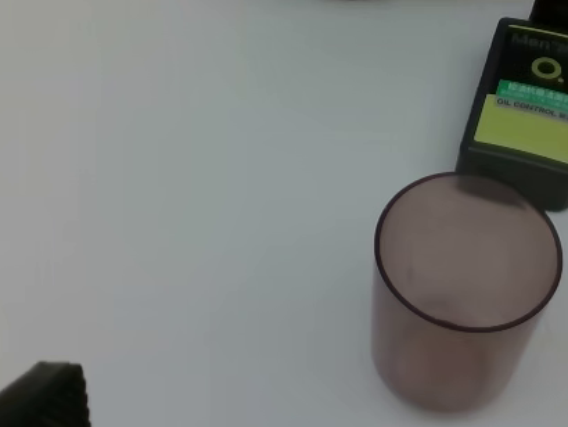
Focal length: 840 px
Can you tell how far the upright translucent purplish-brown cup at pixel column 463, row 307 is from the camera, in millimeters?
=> 388 mm
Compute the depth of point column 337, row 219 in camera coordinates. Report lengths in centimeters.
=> 43.8 cm
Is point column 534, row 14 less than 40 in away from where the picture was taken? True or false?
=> True
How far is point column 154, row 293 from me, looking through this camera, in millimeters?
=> 418 mm
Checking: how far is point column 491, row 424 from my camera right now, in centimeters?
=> 37.4 cm
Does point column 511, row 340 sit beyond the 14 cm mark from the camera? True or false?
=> True
